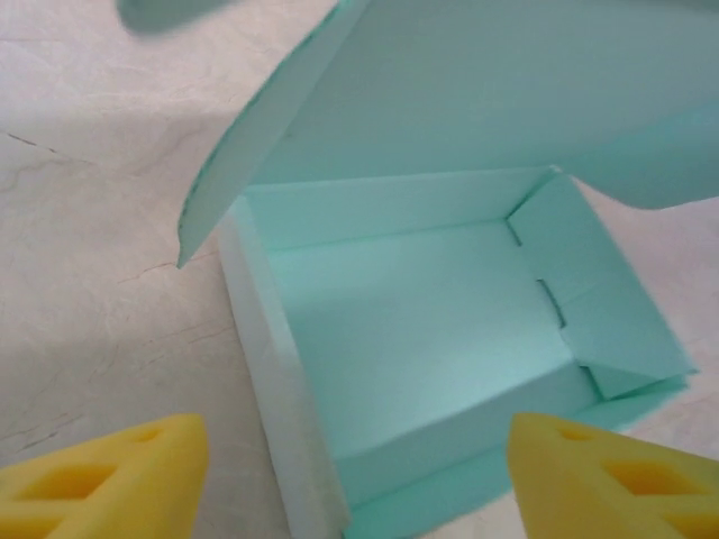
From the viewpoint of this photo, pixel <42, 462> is 7.0 cm away.
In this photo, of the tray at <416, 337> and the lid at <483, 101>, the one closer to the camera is the lid.
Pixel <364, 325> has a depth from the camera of 17.7 cm.
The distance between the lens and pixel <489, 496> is 12.4 cm.
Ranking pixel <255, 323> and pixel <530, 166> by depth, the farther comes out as pixel <530, 166>.
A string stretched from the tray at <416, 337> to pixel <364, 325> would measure 2.3 cm.
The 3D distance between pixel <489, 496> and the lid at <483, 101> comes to 11.3 cm.
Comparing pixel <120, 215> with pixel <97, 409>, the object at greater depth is pixel <120, 215>.
